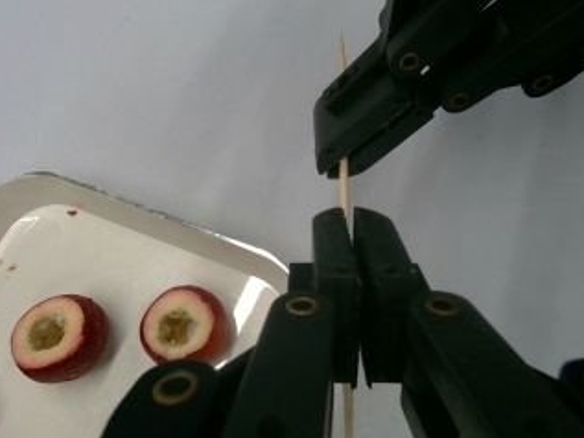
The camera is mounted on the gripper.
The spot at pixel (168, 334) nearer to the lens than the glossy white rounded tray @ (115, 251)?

yes

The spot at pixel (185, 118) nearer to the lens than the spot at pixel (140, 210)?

no

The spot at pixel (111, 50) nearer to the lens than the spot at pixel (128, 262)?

no

